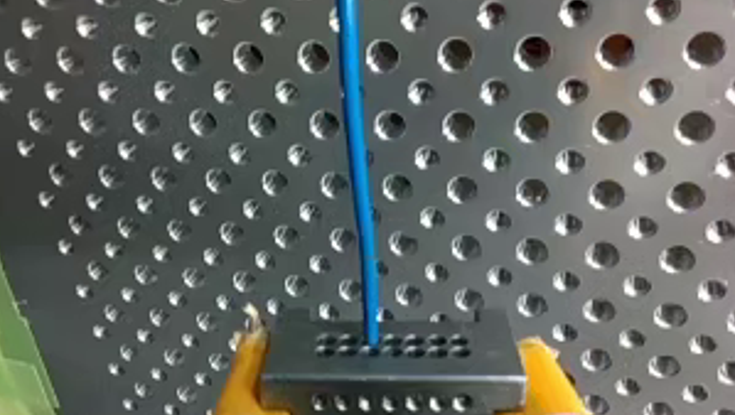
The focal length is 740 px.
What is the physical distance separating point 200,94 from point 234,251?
57mm

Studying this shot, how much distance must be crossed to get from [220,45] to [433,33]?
0.063 m

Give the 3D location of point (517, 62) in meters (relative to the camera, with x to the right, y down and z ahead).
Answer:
(0.039, -0.038, 0.195)

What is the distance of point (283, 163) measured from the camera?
23.1 cm

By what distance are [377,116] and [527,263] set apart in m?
0.064

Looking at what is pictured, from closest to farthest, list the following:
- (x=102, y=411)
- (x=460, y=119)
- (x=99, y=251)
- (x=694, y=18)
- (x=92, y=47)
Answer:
(x=694, y=18)
(x=460, y=119)
(x=92, y=47)
(x=99, y=251)
(x=102, y=411)

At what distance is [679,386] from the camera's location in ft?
0.757

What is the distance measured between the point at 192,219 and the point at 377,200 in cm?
6.8

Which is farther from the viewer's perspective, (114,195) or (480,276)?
(114,195)

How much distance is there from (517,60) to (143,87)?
0.373ft

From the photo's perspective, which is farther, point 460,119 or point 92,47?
point 92,47

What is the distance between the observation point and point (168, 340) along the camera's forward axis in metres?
0.288

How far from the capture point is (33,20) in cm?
23.4

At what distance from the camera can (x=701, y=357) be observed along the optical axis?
22.3 cm

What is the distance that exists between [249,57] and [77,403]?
19.4 centimetres

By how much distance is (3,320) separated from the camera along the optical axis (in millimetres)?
312

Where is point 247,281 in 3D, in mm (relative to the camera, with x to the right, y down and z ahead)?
(-43, 26, 265)

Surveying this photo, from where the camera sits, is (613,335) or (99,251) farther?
(99,251)

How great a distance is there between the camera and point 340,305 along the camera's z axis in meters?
0.255

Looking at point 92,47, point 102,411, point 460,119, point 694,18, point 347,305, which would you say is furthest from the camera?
point 102,411

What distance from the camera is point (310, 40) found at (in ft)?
0.683

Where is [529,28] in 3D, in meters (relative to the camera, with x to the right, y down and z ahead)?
(0.041, -0.045, 0.189)

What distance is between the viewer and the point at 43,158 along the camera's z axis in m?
0.258
